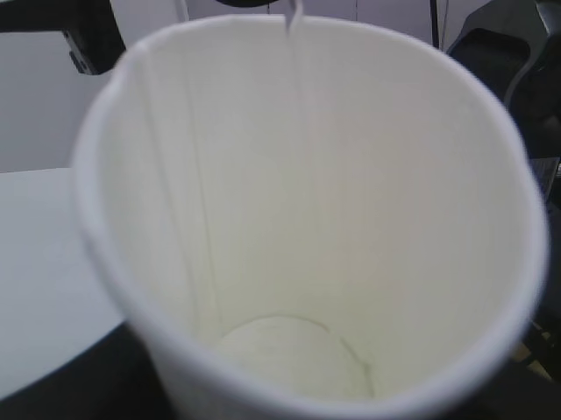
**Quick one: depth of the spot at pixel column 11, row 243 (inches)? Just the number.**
20.1

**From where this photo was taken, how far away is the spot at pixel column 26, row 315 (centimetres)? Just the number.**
41.7

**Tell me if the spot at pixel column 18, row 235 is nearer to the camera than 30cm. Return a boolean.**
False

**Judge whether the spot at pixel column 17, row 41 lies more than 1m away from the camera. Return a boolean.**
False

